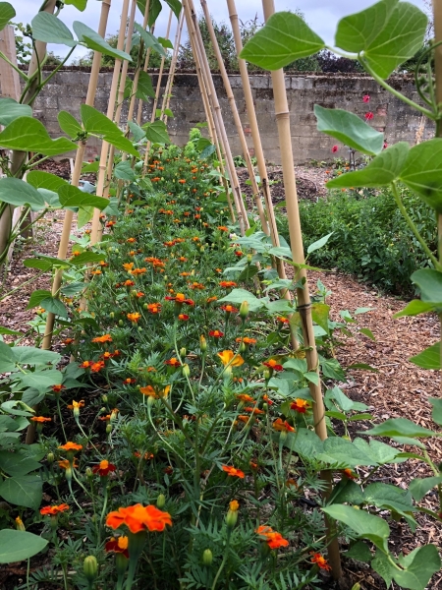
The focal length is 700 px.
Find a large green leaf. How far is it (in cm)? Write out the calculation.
Pixel: (282, 42)
Edge pixels: (240, 55), (313, 31)
Size in pixels = sqrt((313 - 240)^2 + (55 - 31)^2) = 77 px
Real size: about 10.0 cm
Depth = focal length * real size / size in pixels = 700 * 10.0 / 77 = 90.9 cm
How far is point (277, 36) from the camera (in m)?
0.896
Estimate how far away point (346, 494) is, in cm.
105.1
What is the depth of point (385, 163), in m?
0.881
